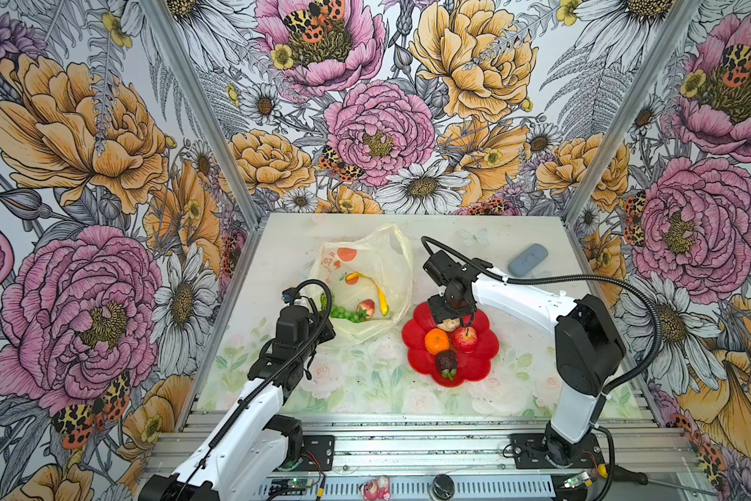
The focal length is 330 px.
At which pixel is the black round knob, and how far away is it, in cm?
(443, 487), 62.8 cm
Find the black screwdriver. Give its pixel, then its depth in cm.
(630, 475), 70.7 cm
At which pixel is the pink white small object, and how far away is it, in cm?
(380, 489), 68.6 cm
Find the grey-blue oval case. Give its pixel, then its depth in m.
(522, 264), 1.069 m
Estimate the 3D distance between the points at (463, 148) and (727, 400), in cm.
87.5
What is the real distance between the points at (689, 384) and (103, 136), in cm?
136.0
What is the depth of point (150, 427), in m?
0.753
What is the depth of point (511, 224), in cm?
123.4
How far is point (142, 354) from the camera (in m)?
0.732
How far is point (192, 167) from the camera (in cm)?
91.1
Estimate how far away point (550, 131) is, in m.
1.011
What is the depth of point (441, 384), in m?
0.814
